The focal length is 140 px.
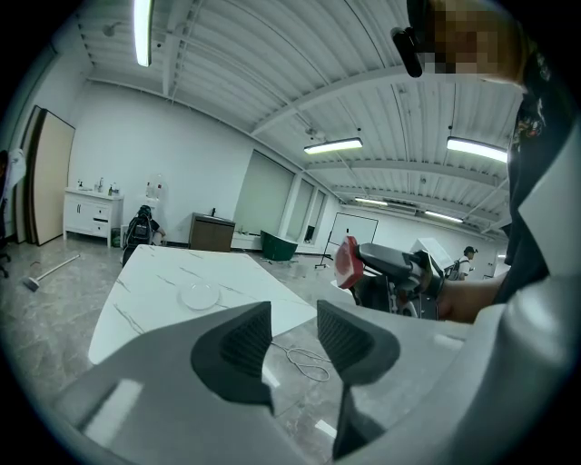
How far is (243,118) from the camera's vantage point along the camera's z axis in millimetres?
2357

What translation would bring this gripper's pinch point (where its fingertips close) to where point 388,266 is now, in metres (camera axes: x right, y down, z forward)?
(0.127, -0.005, 0.056)

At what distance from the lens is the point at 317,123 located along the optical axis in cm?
213.4

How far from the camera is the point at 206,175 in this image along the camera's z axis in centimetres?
244.3

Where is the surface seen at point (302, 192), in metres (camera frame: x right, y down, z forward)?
(0.369, -1.343, 4.456)

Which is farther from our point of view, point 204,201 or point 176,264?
point 204,201

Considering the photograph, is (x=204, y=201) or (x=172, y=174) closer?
(x=172, y=174)

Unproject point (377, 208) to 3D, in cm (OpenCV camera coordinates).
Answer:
(317.8, -88.7, 458.0)

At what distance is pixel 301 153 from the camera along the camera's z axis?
3365mm

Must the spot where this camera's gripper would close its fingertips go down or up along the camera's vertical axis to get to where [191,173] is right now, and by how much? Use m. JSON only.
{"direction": "up", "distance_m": 1.203}

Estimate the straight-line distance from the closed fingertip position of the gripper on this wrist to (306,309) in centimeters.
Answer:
52.1

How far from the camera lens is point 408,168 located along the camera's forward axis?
2.12m

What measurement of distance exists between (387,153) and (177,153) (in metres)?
4.10

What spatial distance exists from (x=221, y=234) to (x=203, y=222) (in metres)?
0.42

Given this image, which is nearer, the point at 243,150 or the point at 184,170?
the point at 184,170

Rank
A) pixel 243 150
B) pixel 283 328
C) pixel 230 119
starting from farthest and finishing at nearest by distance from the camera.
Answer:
pixel 243 150
pixel 230 119
pixel 283 328

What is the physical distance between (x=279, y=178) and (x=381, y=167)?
8.620 ft

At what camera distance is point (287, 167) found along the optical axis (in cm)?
377.3

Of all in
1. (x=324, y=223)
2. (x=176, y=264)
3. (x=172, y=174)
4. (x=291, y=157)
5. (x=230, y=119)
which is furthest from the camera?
(x=324, y=223)

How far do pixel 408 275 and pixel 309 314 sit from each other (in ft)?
1.49

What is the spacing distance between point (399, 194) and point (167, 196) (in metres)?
5.89

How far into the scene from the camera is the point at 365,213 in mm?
4911

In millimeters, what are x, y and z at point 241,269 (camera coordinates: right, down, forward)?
(-288, 212, 740)

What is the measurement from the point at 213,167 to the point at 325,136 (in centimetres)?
229.8

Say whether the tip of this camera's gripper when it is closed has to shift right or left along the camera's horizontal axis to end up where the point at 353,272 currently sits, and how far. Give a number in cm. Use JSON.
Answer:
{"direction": "right", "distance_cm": 7.6}

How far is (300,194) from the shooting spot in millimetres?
4403

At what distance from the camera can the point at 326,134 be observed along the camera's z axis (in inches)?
93.59
